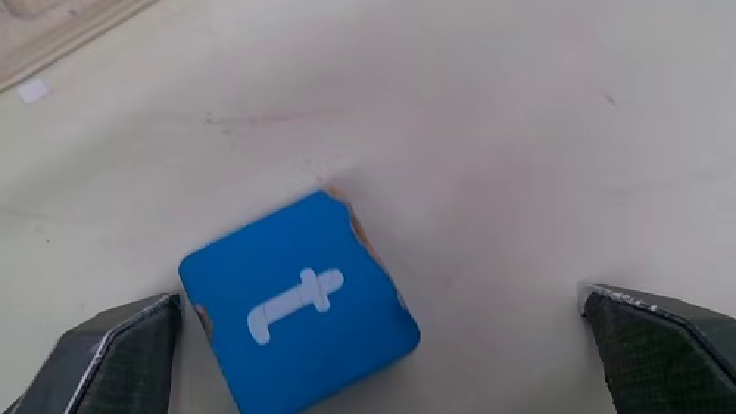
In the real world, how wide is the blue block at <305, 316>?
About 1.2 in.
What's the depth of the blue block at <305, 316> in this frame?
About 3.7 in.
